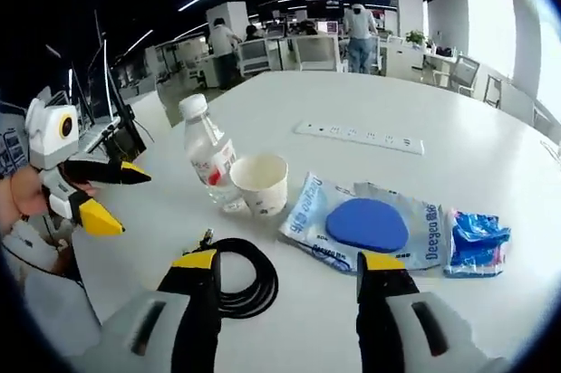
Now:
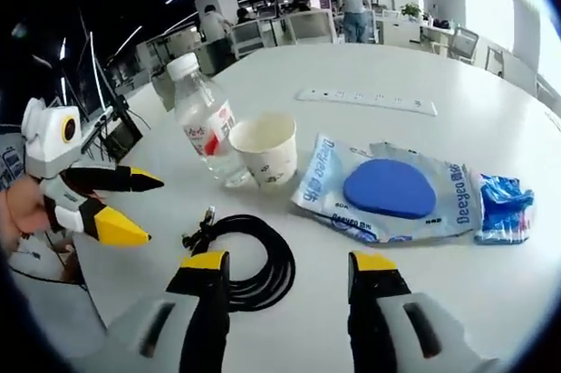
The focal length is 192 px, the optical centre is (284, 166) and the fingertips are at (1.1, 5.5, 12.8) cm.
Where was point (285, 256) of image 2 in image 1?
[271, 275]
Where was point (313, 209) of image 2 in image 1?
[297, 239]
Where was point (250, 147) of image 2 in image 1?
[248, 184]
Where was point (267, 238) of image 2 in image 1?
[257, 259]
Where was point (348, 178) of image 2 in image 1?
[331, 214]
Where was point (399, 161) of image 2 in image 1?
[379, 201]
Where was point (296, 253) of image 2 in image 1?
[280, 274]
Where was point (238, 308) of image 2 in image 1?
[227, 315]
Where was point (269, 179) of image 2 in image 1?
[262, 211]
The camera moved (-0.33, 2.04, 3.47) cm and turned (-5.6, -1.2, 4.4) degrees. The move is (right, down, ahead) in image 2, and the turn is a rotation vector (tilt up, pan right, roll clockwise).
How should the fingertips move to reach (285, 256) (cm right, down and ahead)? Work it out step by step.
In image 1: (271, 275)
Lens distortion: too large to triangulate
Depth by eye ~ 17.0 cm
Right of the camera ~ 0.1 cm
Down from the camera ~ 8.6 cm
From the fingertips = (right, down, depth) - fingertips = (0.1, 8.6, 17.0) - (1.1, 5.5, 12.8) = (-1.0, 3.1, 4.2) cm
Between the fingers? no
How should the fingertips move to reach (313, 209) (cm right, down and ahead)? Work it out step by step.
In image 1: (297, 239)
Lens distortion: small
Without the rotation = (297, 239) rotated by (5.6, 1.2, -4.4) degrees = (305, 217)
Shift in x = 305 - 313 = -8 px, too small to triangulate
Depth by eye ~ 19.1 cm
Right of the camera = (x - centre x) * depth / focal length = (313 - 284) * 19.1 / 192 = 2.9 cm
Down from the camera = (y - centre y) * depth / focal length = (209 - 166) * 19.1 / 192 = 4.3 cm
From the fingertips = (right, down, depth) - fingertips = (2.9, 4.3, 19.1) - (1.1, 5.5, 12.8) = (1.8, -1.2, 6.3) cm
Between the fingers? no
